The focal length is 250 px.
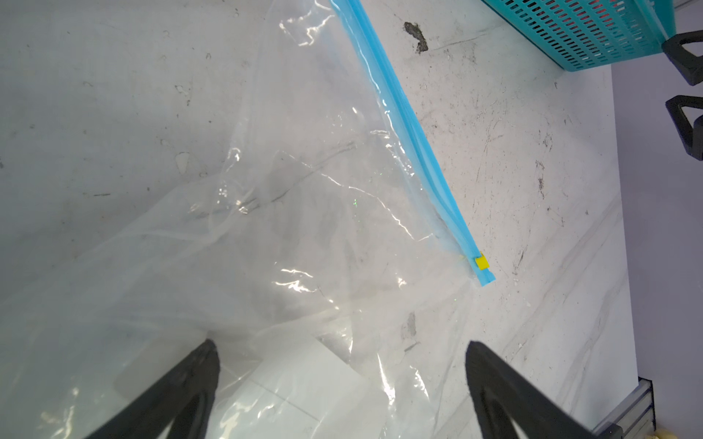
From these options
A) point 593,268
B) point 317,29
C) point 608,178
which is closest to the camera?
point 317,29

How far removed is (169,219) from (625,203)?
30.59 inches

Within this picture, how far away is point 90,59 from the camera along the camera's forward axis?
0.118 m

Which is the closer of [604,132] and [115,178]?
[115,178]

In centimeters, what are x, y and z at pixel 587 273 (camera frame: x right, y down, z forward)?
(38.2, 8.6, 39.0)

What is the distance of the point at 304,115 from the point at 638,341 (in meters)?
0.782

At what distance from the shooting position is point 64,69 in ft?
0.372

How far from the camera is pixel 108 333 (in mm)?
115

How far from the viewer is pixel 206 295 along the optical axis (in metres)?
0.135

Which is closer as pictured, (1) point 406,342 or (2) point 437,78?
(1) point 406,342

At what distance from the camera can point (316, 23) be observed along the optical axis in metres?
0.179

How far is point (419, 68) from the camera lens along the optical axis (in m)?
0.231

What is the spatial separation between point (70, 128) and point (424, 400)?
0.279 m

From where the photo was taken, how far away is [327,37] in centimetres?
18.2

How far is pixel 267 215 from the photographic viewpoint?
0.153m

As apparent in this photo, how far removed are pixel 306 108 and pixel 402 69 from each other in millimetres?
106

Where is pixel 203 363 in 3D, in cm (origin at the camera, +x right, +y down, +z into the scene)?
(-4.9, 4.7, 8.4)

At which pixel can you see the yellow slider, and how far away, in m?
(482, 262), 0.251 m
